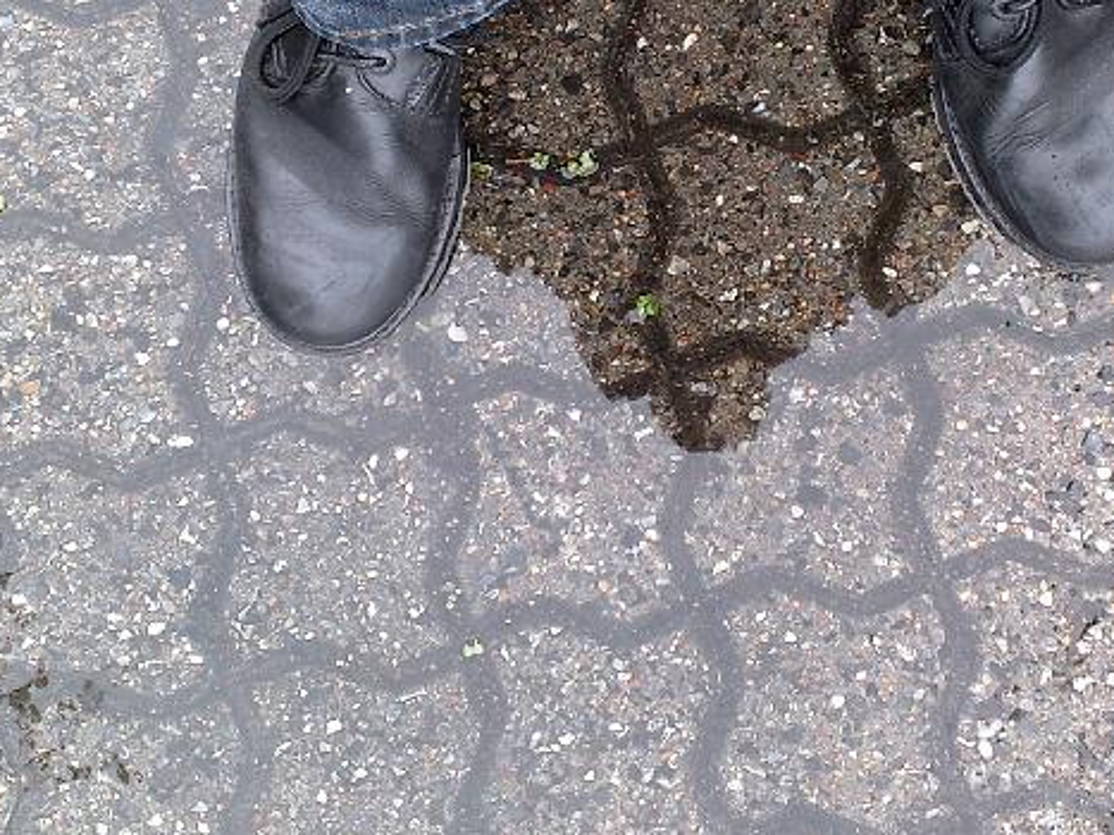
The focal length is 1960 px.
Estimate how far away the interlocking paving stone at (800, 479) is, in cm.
93.1
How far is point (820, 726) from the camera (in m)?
0.92
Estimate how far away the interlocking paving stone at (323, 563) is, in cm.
93.0
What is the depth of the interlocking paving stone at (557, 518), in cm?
93.1
